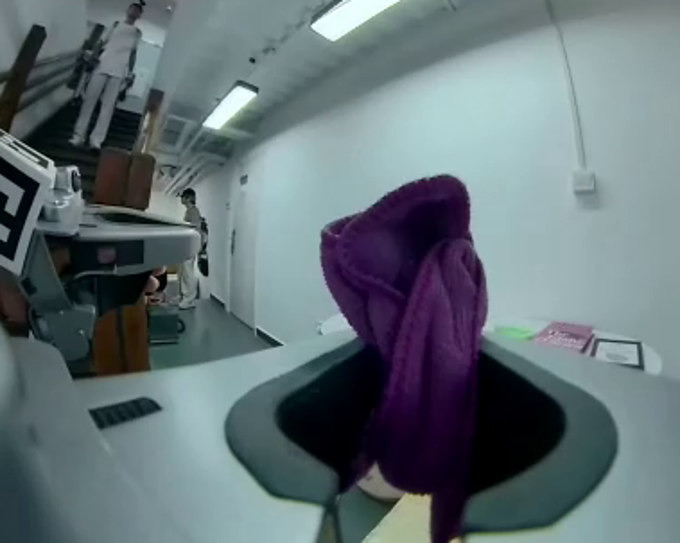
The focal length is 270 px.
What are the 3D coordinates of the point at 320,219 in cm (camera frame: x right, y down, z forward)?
(-15.5, -38.1, 204.9)

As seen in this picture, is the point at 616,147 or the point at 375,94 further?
the point at 375,94

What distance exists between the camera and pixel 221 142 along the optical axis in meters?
3.695

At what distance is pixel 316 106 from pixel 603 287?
234.3 centimetres

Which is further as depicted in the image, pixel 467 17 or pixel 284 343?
pixel 284 343

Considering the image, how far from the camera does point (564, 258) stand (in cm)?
80.1

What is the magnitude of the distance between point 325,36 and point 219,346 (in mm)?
2790

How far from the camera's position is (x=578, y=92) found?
633 millimetres

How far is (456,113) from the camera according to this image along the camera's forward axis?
109.3 cm

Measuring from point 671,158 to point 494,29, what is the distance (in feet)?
3.483

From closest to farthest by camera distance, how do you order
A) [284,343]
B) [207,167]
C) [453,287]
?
[453,287], [284,343], [207,167]

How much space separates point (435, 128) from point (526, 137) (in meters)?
0.502

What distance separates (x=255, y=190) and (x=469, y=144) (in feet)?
8.403

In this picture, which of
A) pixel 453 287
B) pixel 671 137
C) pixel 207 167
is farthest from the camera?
pixel 207 167

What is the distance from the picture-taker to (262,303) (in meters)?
2.939

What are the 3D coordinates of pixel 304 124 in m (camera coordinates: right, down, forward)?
(-0.375, -1.270, 2.232)

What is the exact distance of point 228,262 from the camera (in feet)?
12.556

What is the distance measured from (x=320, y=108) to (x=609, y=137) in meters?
2.061

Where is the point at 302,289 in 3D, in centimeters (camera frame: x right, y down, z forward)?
(-30.3, 14.5, 229.4)

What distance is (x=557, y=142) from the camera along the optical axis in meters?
0.751

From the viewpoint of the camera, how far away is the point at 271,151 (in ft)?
8.993

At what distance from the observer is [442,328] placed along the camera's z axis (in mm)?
79

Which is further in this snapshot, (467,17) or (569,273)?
(467,17)
